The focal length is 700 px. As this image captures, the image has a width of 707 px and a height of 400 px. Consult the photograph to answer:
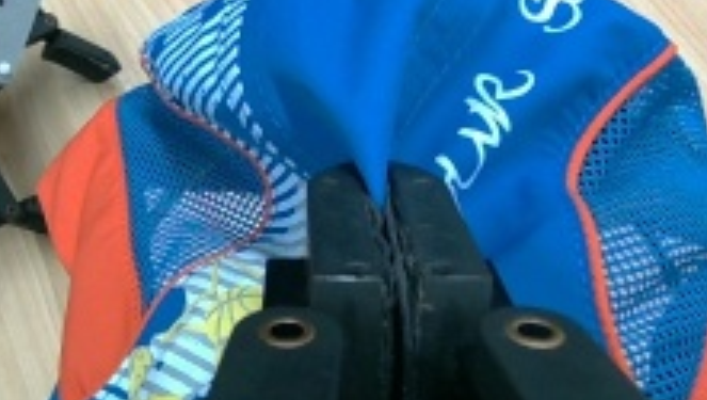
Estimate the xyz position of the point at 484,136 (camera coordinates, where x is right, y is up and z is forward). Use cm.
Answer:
(2.4, 1.2, 13.2)

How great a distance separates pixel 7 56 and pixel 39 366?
6.20 inches

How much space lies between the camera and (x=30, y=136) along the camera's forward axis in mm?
393

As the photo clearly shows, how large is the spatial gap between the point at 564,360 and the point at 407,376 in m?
0.021

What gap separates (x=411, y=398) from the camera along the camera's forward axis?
8.3cm

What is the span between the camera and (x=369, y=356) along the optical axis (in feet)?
0.270

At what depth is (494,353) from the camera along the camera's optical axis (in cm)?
6.8

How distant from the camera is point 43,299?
14.00 inches

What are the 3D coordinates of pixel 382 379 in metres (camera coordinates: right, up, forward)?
(0.003, -0.021, 0.084)

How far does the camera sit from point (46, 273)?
0.361 meters

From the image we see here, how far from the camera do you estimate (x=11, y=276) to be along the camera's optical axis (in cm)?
35.9

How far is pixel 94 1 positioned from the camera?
1.419ft

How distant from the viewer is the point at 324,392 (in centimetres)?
6.2

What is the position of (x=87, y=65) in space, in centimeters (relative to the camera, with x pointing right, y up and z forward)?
(-15.2, 7.7, 38.6)
